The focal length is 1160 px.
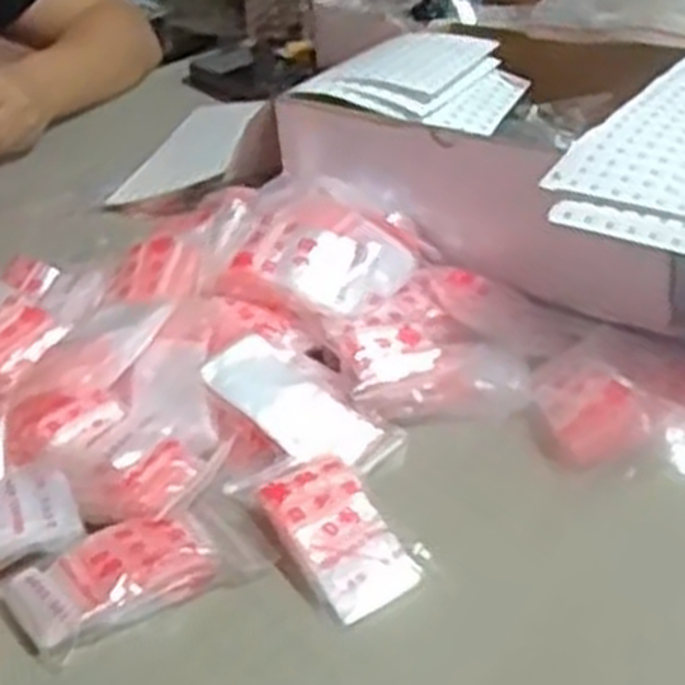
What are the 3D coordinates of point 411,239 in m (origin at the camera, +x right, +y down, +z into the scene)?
(0.042, -0.064, 0.713)

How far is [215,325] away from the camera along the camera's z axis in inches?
24.93

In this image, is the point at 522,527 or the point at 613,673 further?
the point at 522,527

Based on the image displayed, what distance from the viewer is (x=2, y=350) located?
0.64 metres

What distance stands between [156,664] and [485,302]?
0.981ft

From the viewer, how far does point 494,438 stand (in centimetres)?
60.2

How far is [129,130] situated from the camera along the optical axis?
3.520ft

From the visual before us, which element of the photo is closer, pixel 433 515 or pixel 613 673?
pixel 613 673

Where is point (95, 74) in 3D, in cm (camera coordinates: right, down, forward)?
(-22.5, -24.5, 105.9)

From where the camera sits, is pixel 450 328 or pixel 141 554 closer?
pixel 141 554

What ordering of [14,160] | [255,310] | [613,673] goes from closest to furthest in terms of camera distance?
[613,673] < [255,310] < [14,160]

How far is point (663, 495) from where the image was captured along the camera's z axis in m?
0.55

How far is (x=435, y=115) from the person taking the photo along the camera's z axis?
769mm

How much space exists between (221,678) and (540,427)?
0.21 metres

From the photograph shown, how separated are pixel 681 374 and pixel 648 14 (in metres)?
0.30

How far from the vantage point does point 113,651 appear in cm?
49.7

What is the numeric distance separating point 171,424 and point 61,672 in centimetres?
13.9

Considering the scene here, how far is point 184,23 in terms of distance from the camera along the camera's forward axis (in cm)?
137.8

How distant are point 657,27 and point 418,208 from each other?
223 mm

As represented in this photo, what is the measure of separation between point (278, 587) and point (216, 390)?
0.12 m

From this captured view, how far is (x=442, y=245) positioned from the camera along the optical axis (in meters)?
0.72

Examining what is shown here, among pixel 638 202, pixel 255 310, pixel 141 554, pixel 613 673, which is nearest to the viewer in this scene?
pixel 613 673

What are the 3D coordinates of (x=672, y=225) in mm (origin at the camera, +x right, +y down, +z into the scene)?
(165, -59, 579)
